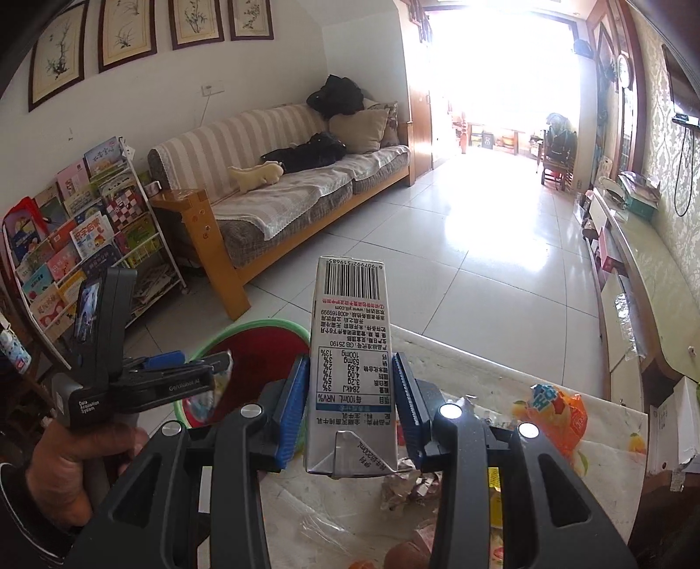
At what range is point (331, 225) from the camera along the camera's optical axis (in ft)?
5.762

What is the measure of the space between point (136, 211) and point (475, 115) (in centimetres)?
477.7

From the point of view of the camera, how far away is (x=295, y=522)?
0.745 feet

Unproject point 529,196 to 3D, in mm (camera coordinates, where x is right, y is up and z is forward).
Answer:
(1675, 929, 2002)

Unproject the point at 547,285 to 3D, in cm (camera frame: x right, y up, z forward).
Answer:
(100.0, 5.4, 110.4)

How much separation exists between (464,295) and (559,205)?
5.954ft

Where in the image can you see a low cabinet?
[647, 262]

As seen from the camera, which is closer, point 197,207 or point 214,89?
point 197,207

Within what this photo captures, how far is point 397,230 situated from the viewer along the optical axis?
5.316 feet

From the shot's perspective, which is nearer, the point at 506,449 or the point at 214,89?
the point at 506,449

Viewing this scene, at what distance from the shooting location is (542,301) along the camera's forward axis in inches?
40.60

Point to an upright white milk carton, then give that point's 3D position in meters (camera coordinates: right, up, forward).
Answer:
(350, 363), at (0.000, -0.030, 0.119)

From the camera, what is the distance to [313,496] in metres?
0.253

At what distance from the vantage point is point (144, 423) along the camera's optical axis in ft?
2.473

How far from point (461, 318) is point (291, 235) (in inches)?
33.35

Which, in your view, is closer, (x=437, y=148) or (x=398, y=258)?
(x=398, y=258)

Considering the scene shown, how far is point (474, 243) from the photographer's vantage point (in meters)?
1.443

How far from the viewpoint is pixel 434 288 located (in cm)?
118.1

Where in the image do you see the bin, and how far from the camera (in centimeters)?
(262, 325), 44.9 centimeters

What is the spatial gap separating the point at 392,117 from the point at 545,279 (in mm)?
1653
